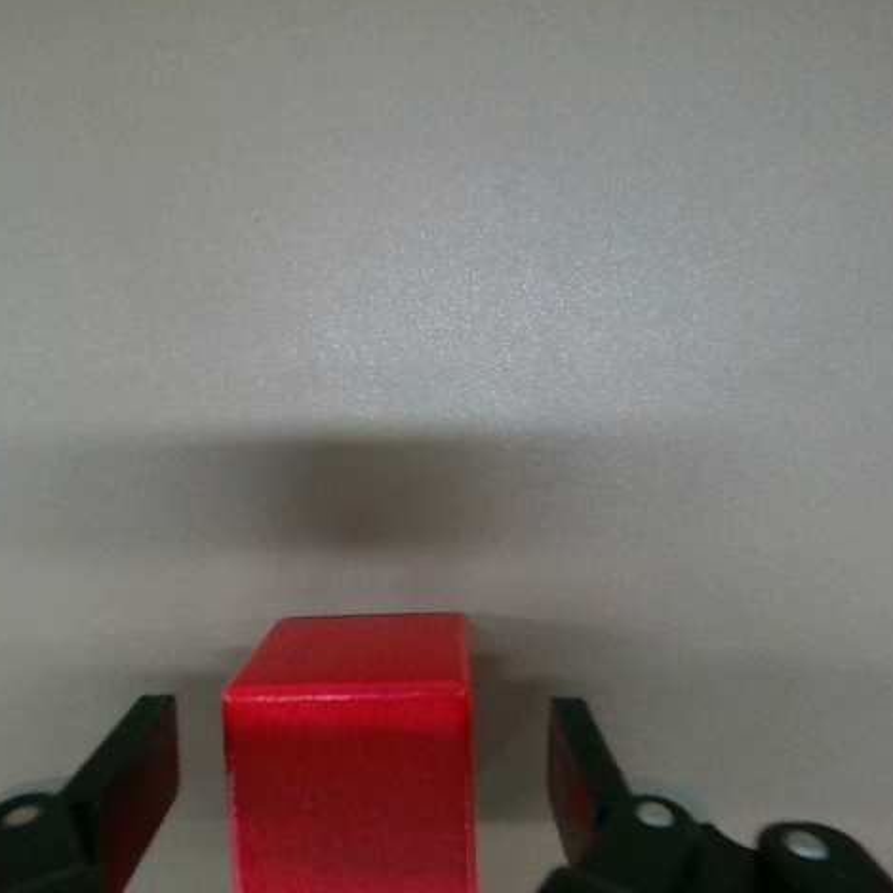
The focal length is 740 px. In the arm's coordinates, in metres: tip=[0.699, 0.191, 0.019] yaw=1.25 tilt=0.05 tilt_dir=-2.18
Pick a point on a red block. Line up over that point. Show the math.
Red block: at (347, 713)
Where the gripper would land: (363, 723)
Error right in the image ≈ -0.001 m
Error up in the image ≈ 0.011 m
Image right, in the arm's axes = (cos(yaw), sin(yaw)) = (cos(1.25), sin(1.25)) = (0.315, 0.949)
Image up, in the arm's axes = (-sin(yaw), cos(yaw)) = (-0.949, 0.315)
Move = error right · image right + error up · image up = -0.001 · (0.315, 0.949) + 0.011 · (-0.949, 0.315) = (-0.011, 0.003) m
Target = tip + move = (0.699, 0.191) + (-0.011, 0.003) = (0.688, 0.194) m
Distance to move = √((-0.011)² + 0.003²) = 0.011 m
Lined up before moving (within 0.02 m)? 0.011 < 0.02, so yes
